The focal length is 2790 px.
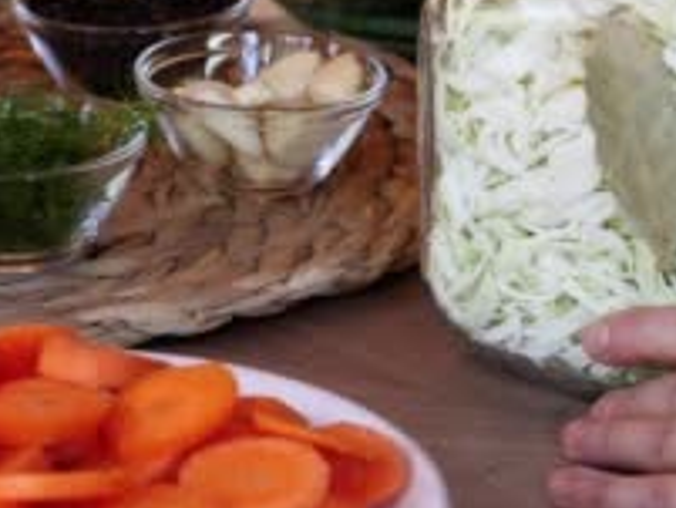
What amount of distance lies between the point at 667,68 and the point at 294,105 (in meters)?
0.27

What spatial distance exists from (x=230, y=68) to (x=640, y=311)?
0.36 m

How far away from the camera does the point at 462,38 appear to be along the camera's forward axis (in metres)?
1.05

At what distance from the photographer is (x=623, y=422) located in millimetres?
1001

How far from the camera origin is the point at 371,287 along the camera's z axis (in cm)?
119

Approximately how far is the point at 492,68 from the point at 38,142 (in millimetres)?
255

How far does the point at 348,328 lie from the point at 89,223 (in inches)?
4.9

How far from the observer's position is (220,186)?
4.13 ft

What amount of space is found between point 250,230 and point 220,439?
0.35 meters

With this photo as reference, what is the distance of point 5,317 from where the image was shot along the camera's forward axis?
3.73 ft

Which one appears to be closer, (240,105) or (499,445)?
(499,445)

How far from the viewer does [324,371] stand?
111 centimetres

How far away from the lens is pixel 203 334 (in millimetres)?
1144

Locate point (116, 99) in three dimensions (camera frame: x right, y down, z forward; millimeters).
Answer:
(-108, -76, 1370)

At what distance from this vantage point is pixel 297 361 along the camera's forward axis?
1.12 m

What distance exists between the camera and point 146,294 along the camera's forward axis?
1158 mm

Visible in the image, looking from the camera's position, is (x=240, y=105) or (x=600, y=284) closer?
(x=600, y=284)

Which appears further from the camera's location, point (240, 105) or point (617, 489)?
point (240, 105)

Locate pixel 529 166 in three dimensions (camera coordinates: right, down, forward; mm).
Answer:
(71, -32, 1029)

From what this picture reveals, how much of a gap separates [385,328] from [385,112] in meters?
0.23

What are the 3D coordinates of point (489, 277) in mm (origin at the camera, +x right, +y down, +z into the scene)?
(58, 9, 1063)

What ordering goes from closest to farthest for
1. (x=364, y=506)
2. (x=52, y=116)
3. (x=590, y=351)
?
(x=364, y=506)
(x=590, y=351)
(x=52, y=116)

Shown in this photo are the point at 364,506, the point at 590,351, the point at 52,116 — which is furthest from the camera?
the point at 52,116
